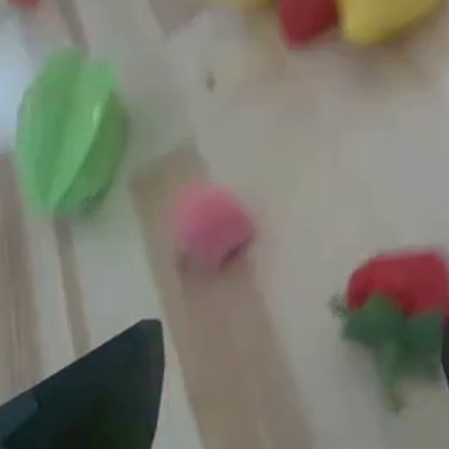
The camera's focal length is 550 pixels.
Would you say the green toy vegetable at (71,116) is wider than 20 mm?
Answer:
Yes
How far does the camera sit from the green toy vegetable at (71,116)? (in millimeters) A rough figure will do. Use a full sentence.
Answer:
The picture puts the green toy vegetable at (71,116) at a depth of 241 mm.
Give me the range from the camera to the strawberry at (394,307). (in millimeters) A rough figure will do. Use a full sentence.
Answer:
Seen from the camera, the strawberry at (394,307) lies at a depth of 148 mm.
